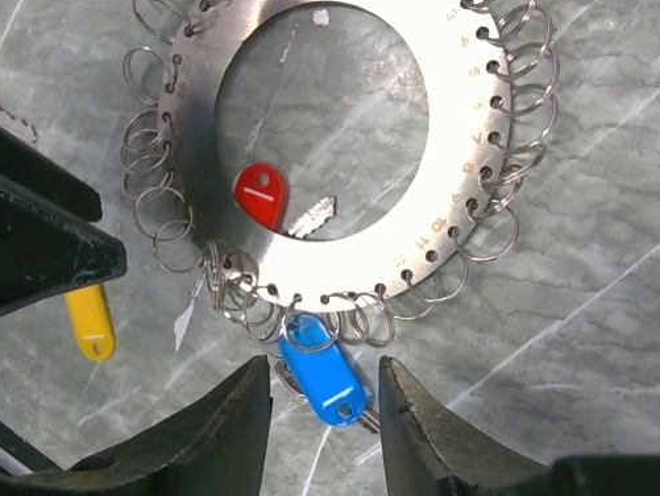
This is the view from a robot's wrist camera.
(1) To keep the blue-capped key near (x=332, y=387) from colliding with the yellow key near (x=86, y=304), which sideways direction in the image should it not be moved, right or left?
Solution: Left
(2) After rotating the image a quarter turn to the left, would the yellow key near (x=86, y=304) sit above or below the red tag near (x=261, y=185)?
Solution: Below
